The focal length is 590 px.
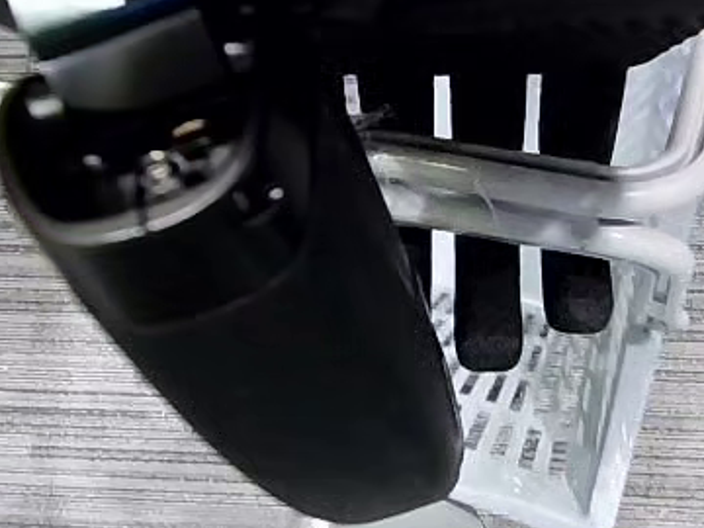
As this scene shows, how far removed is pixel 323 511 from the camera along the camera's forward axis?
7.7 cm

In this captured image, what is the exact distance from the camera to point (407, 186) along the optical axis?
0.106 m

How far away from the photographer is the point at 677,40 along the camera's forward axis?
0.063 m

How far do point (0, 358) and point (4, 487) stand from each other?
121mm

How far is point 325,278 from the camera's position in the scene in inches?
1.98

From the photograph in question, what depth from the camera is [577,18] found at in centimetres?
4.9

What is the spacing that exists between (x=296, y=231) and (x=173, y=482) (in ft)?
1.946

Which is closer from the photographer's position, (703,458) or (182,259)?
(182,259)

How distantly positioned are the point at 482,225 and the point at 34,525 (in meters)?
0.645

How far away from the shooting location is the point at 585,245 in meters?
0.098

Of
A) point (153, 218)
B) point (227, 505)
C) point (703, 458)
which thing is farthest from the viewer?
point (227, 505)

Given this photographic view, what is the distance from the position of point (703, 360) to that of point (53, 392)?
0.599m

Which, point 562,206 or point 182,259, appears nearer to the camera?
point 182,259

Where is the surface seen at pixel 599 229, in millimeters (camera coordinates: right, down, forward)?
(43, -6, 97)

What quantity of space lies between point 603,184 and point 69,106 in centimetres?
7.7

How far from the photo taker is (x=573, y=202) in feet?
0.313

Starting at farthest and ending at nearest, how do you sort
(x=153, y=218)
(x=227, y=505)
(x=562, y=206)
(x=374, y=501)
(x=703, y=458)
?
(x=227, y=505) → (x=703, y=458) → (x=562, y=206) → (x=374, y=501) → (x=153, y=218)

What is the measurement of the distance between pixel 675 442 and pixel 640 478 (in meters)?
0.044

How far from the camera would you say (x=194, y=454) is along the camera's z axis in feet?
1.897

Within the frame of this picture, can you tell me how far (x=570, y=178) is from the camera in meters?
0.095

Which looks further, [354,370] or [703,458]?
[703,458]

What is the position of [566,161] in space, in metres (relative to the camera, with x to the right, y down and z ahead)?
(0.037, -0.018, 0.097)

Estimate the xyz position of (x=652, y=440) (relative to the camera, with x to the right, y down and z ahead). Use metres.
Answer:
(0.265, 0.157, 0.489)
